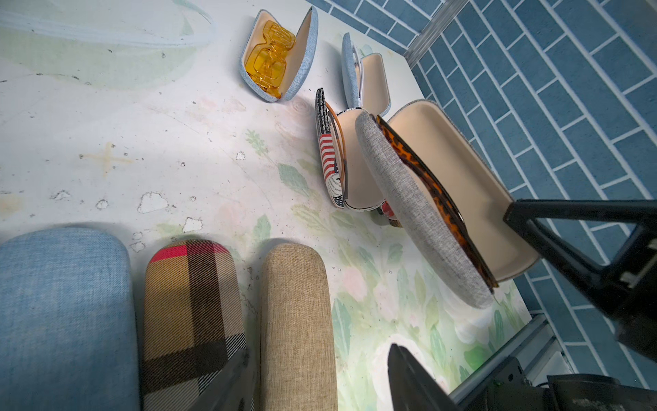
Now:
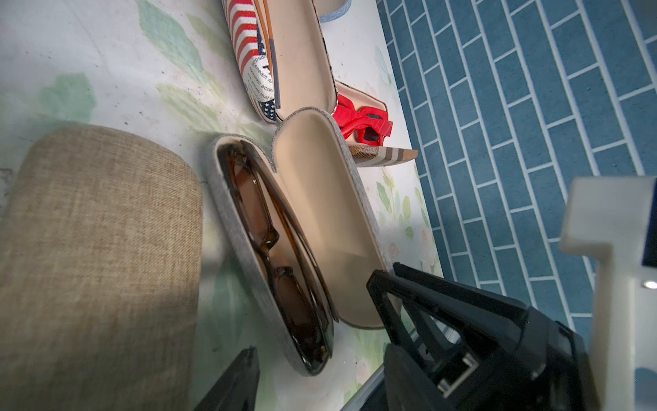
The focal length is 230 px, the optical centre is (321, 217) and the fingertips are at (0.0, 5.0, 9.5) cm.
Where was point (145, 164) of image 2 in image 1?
[303, 258]
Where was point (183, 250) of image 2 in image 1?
[323, 298]
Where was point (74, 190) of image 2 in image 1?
[285, 276]
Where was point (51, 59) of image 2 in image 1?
[254, 212]
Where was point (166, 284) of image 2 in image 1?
[321, 316]
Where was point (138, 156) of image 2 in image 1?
[300, 254]
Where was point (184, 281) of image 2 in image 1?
[326, 314]
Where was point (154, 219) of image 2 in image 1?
[311, 284]
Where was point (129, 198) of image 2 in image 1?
[302, 276]
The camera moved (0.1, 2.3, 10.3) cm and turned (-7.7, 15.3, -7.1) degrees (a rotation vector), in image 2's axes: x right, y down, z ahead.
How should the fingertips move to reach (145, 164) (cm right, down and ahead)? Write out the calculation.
In image 1: (303, 258)
Lens distortion: small
With the camera's turn undone = (303, 258) rotated by (7.7, -15.3, 7.1) degrees = (236, 222)
Parallax in x = 236 - 145 = 91 px
Pixels from centre = 236 - 321 = -85 px
Depth = (focal length × move right - pixels from centre × move ahead) / parallax = (230 × 0.1 - (-85) × 10.3) / 91 = (23 - (-875.5)) / 91 = 898.5 / 91 = 9.9 cm
Right of the camera = (x - centre x) × depth / focal length = (145 - 321) × 9.9 / 230 = -7.6 cm
Down from the camera = (y - centre y) × depth / focal length = (164 - 217) × 9.9 / 230 = -2.3 cm
Offset = (right, down, depth) - fingertips = (-7.6, -2.3, 9.9) - (0.0, 5.0, 9.5) = (-7.6, -7.3, 0.4) cm
Would closing now pinch that exact spot? no
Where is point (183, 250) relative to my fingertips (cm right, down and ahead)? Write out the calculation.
In image 1: (323, 298)
Lens distortion: small
With the camera's turn undone = (323, 298) rotated by (7.7, -15.3, 7.1) degrees = (253, 263)
Parallax in x = 253 - 183 = 70 px
Pixels from centre = 253 - 321 = -68 px
Depth = (focal length × move right - pixels from centre × move ahead) / parallax = (230 × 0.1 - (-68) × 10.3) / 70 = (23 - (-700.4)) / 70 = 723.4 / 70 = 10.3 cm
Right of the camera = (x - centre x) × depth / focal length = (183 - 321) × 10.3 / 230 = -6.2 cm
Down from the camera = (y - centre y) × depth / focal length = (250 - 217) × 10.3 / 230 = 1.5 cm
Offset = (right, down, depth) - fingertips = (-6.2, 1.5, 10.3) - (0.0, 5.0, 9.5) = (-6.2, -3.5, 0.8) cm
Would closing now pinch that exact spot? no
